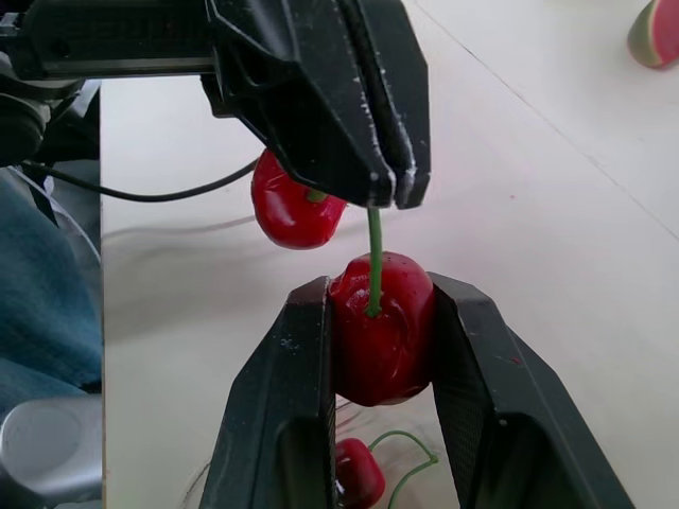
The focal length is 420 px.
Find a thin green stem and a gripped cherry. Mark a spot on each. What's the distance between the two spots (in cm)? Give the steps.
Thin green stem: pixel (373, 255), depth ~ 7.7 cm
Gripped cherry: pixel (380, 338), depth ~ 7.6 cm
Offset in the image plane ~ 1.5 cm
Depth offset = 7.7 - 7.6 = 0.1 cm
Distance = sqrt(offset in the image plane**2 + depth offset**2) = sqrt(1.5**2 + 0.1**2) = 1.5 cm
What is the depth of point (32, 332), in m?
0.764
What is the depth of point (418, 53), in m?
0.062
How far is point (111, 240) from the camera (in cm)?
31.8
